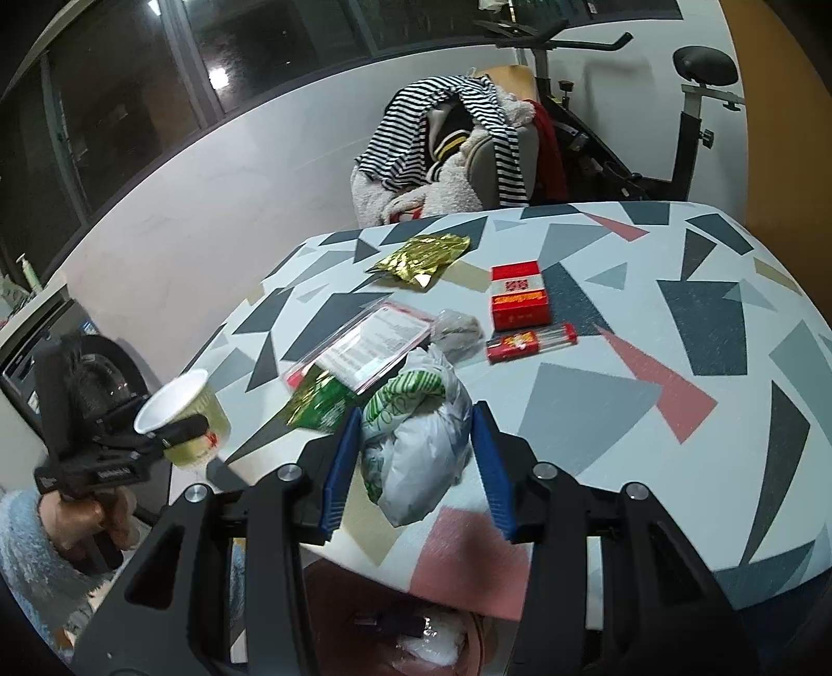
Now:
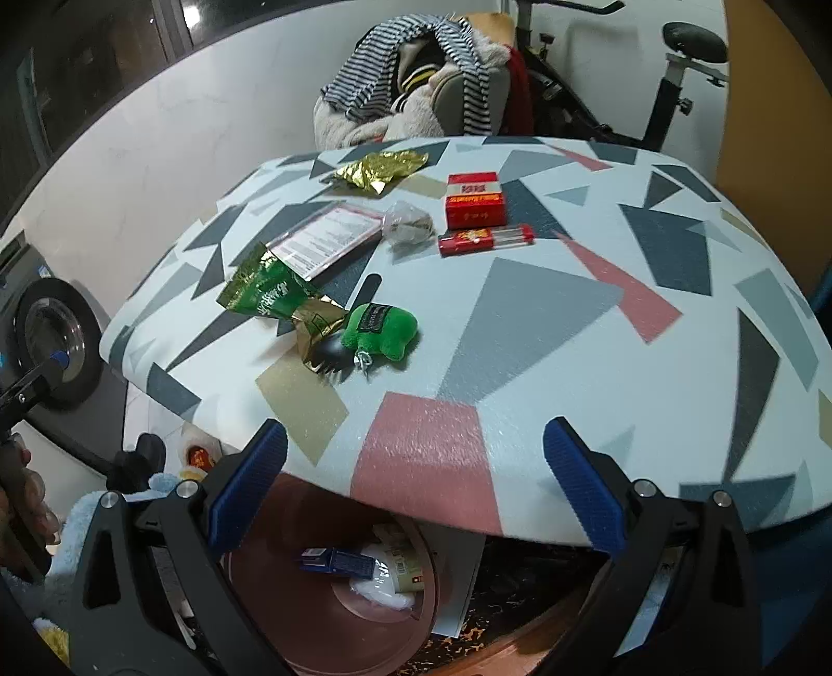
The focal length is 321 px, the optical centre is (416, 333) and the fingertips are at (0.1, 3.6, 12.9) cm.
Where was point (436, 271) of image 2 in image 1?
[485, 380]
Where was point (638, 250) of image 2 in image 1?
[677, 337]
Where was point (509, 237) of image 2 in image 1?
[553, 339]
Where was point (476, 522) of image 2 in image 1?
[515, 609]
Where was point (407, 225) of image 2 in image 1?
[455, 333]
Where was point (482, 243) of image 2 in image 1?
[528, 348]
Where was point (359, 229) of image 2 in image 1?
[409, 333]
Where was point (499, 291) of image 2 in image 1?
[545, 401]
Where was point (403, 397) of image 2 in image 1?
[457, 511]
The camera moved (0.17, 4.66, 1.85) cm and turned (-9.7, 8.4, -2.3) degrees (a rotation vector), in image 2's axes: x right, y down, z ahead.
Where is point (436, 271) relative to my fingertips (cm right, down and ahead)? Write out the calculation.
In image 1: (485, 380)
Lens distortion: small
Corrected for the turn = (485, 380) rotated by (9.7, -8.4, 2.3) degrees = (436, 327)
Parallax in y = 327 - 271 = 56 px
Pixels from centre = 327 - 333 = -6 px
Depth = (focal length * move down - pixels from centre * move ahead) / parallax = (321 * 4.66 - (-6) * 1.85) / 56 = (1495.86 - (-11.1)) / 56 = 1506.96 / 56 = 26.9 cm
Right of the camera = (x - centre x) * depth / focal length = (436 - 416) * 26.9 / 321 = 1.7 cm
Down from the camera = (y - centre y) * depth / focal length = (271 - 333) * 26.9 / 321 = -5.2 cm
Offset = (right, down, depth) - fingertips = (1.7, -5.2, 26.9) - (0.1, 3.6, 12.9) = (1.6, -8.8, 14.0) cm
Would closing now pinch that exact spot? no
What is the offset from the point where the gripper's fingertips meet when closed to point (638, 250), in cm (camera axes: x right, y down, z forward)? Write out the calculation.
In image 1: (677, 337)
Lens distortion: too large to triangulate
Depth ~ 23.3 cm
Right of the camera ~ 20.2 cm
Down from the camera ~ -7.5 cm
Offset = (right, down, depth) - fingertips = (20.2, -7.5, 23.3) - (0.1, 3.6, 12.9) = (20.1, -11.1, 10.4) cm
Would closing now pinch that exact spot? no
